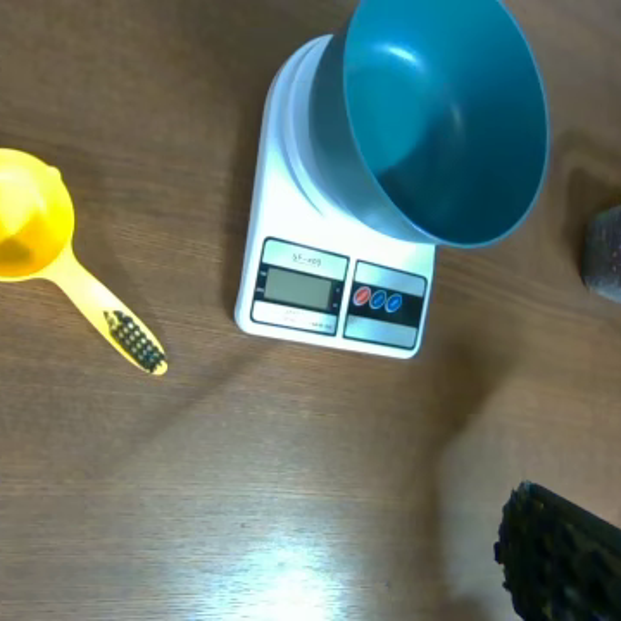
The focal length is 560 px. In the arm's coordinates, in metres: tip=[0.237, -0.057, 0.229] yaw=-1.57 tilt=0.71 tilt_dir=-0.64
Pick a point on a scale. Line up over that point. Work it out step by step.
Scale: at (337, 278)
Where the gripper would land: (46, 405)
Error right in the picture ≈ 0.182 m
Error up in the picture ≈ 0.084 m
Picture right, in the arm's axes = (cos(yaw), sin(yaw)) = (cos(-1.57), sin(-1.57)) = (0.001, -1.000)
Picture up, in the arm's axes = (-sin(yaw), cos(yaw)) = (1.000, 0.001)
Move = error right * picture right + error up * picture up = 0.182 * (0.001, -1.000) + 0.084 * (1.000, 0.001) = (0.084, -0.182) m
Goal = tip + move = (0.237, -0.057) + (0.084, -0.182) = (0.321, -0.239) m
Length of the move = sqrt(0.084^2 + (-0.182)^2) = 0.200 m
Lined up before moving (within 0.02 m)? 0.200 >= 0.02, so no
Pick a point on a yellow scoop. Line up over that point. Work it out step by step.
Yellow scoop: at (2, 200)
Where the gripper would land: (46, 405)
Error right in the picture ≈ -0.029 m
Error up in the picture ≈ 0.109 m
Picture right, in the arm's axes = (cos(yaw), sin(yaw)) = (cos(-1.57), sin(-1.57)) = (0.001, -1.000)
Picture up, in the arm's axes = (-sin(yaw), cos(yaw)) = (1.000, 0.001)
Move = error right * picture right + error up * picture up = -0.029 * (0.001, -1.000) + 0.109 * (1.000, 0.001) = (0.109, 0.029) m
Goal = tip + move = (0.237, -0.057) + (0.109, 0.029) = (0.346, -0.028) m
Length of the move = sqrt(0.109^2 + 0.029^2) = 0.113 m
Lined up before moving (within 0.02 m)? 0.113 >= 0.02, so no
